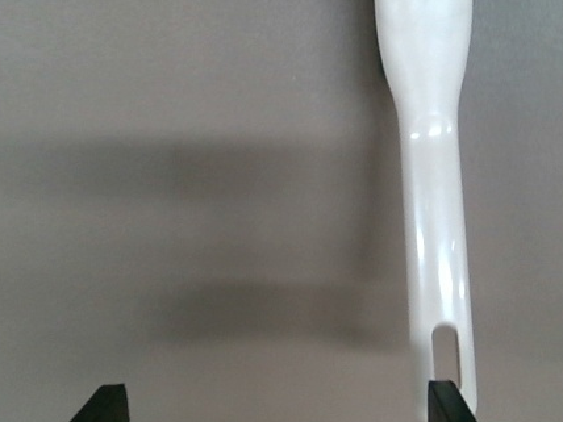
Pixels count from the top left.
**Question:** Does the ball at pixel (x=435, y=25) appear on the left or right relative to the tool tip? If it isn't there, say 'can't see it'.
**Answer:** can't see it

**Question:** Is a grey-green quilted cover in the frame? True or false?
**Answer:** false

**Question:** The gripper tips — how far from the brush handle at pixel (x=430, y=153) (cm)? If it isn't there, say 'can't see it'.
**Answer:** 10.6 centimeters from the fingertips.

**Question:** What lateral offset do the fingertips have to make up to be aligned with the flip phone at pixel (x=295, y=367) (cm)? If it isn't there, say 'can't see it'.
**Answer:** can't see it

